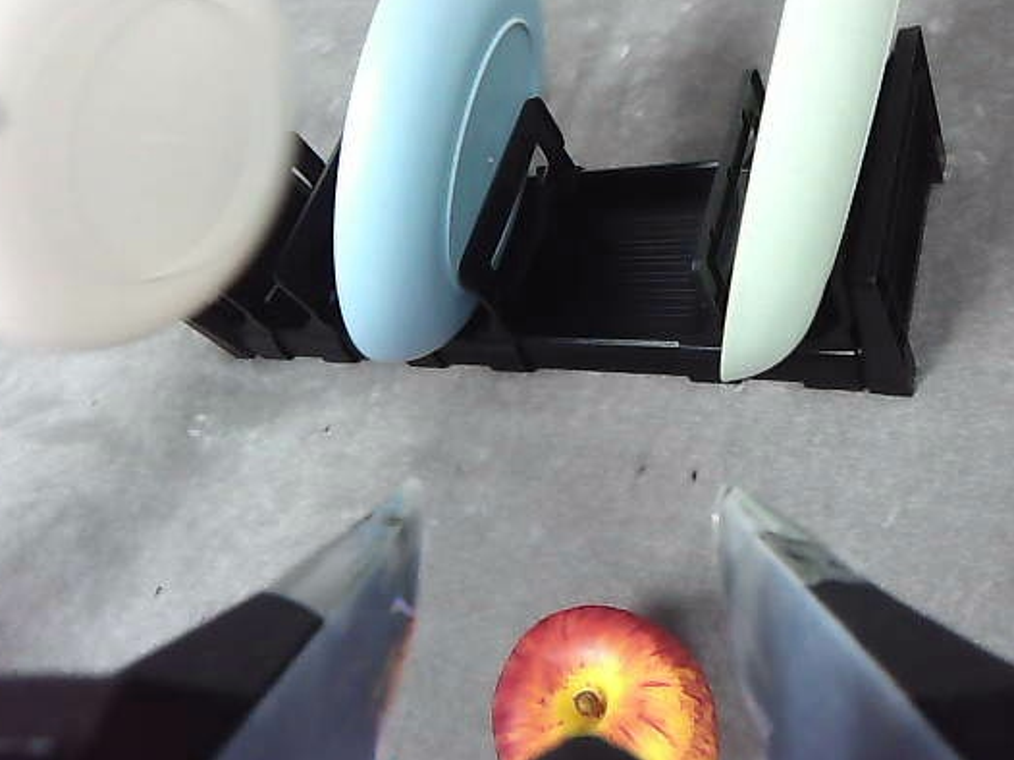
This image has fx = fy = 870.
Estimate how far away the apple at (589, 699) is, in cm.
27.7
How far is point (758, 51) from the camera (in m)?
0.482
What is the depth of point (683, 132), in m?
0.477
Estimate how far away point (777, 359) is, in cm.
29.0
